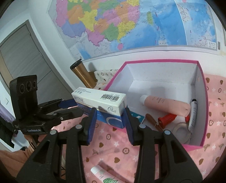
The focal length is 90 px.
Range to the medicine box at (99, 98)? It's about 0.121 m away.
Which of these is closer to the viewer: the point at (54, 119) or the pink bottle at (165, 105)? The closer one is the point at (54, 119).
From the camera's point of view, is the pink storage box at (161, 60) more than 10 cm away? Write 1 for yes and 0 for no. 1
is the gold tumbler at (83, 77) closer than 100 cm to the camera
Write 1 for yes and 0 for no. 1
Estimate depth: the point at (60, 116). Somewhere near 0.118 m.
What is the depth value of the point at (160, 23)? I'd estimate 0.176 m.
